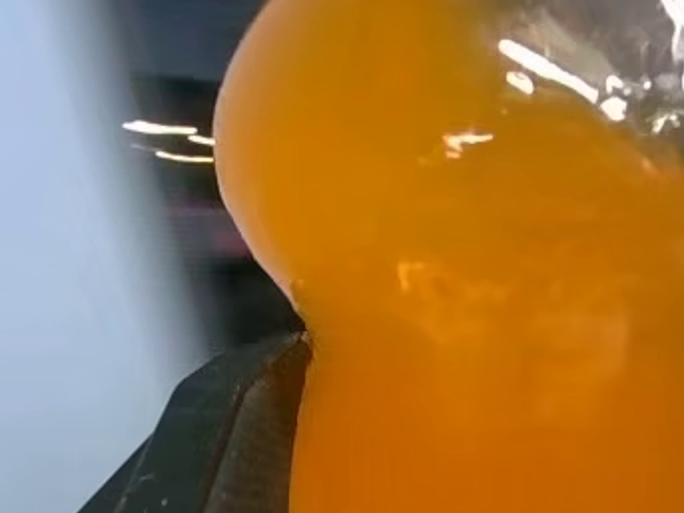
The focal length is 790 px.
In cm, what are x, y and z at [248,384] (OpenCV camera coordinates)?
(-0.9, 1.3, 8.0)

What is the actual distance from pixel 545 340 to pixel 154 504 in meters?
0.04

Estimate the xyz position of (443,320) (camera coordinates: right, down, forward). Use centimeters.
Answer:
(1.0, 0.6, 7.6)

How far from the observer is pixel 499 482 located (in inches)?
2.89

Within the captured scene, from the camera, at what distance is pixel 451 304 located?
0.08 meters

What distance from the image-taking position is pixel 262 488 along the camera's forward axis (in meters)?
0.08

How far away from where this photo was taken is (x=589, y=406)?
0.07 m

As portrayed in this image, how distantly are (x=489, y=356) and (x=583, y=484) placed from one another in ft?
0.05

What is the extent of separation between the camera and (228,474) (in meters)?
0.07

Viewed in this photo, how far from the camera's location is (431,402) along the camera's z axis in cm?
7.7

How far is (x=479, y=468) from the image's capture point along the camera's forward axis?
0.07 metres

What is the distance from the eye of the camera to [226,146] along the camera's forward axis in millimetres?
78

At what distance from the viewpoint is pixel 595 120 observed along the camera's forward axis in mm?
68

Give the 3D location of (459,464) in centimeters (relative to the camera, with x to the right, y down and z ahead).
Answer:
(1.1, 2.0, 7.5)
